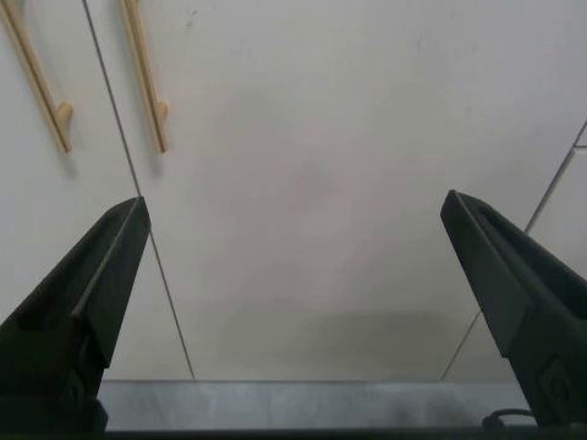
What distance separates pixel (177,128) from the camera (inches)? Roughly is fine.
About 12 in.
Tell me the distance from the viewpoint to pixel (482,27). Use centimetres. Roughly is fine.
About 26 cm.
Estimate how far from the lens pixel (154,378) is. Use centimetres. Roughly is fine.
About 61 cm.
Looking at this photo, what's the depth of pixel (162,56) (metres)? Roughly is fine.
About 0.26 m.
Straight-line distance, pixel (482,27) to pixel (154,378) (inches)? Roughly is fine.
About 24 in.
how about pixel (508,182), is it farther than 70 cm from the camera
No.
